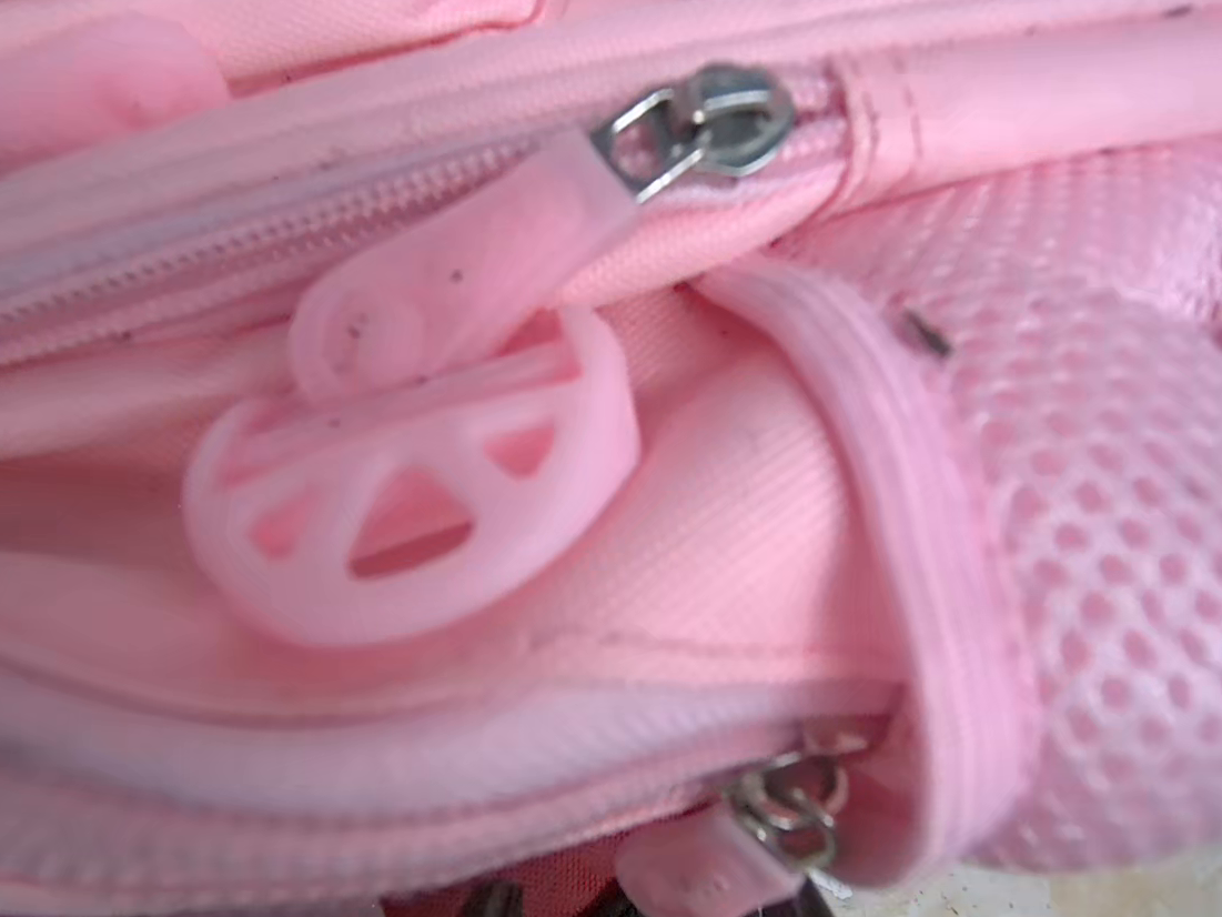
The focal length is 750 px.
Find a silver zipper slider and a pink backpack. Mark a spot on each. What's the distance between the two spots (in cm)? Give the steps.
Silver zipper slider: pixel (709, 126), depth ≈ 7.2 cm
Pink backpack: pixel (628, 195), depth ≈ 7.0 cm
Offset across the image ≈ 1.1 cm
Depth offset = 7.2 - 7.0 = 0.2 cm
Distance = √(offset across the image² + depth offset²) = √(1.1² + 0.2²) = 1.1 cm
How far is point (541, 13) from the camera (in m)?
0.089
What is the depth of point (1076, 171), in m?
0.078
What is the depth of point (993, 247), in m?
0.073
